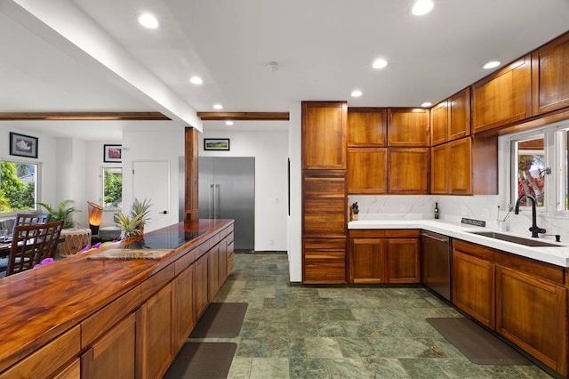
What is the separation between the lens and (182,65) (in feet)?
9.10

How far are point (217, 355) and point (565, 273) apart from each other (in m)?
2.66

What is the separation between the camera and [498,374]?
79.9 inches

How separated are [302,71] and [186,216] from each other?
3.04 meters

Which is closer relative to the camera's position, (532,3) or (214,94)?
(532,3)

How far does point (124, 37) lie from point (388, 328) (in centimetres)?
356

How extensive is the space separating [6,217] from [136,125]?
310cm

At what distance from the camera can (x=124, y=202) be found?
18.9 feet

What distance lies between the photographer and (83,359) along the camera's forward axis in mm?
1081

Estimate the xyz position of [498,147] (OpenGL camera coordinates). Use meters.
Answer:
(2.59, 0.51, -3.30)

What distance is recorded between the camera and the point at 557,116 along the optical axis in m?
2.33

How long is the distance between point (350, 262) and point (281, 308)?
1.20m

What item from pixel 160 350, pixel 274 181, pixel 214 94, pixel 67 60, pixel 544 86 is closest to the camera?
pixel 160 350

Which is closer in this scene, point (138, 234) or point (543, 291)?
point (543, 291)

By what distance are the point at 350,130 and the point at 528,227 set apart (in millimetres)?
2360

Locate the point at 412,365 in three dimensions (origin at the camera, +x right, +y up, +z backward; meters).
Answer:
(1.00, -1.38, -2.13)

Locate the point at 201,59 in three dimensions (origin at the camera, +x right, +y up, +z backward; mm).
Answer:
(-800, 1253, -2619)

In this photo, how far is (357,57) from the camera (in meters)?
2.57

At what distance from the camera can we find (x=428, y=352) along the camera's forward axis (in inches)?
90.5

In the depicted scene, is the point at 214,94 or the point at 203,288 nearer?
the point at 203,288

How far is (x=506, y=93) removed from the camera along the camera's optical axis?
8.89ft

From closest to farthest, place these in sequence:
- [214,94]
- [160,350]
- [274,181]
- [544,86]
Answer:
[160,350] → [544,86] → [214,94] → [274,181]

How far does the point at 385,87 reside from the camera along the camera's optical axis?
130 inches
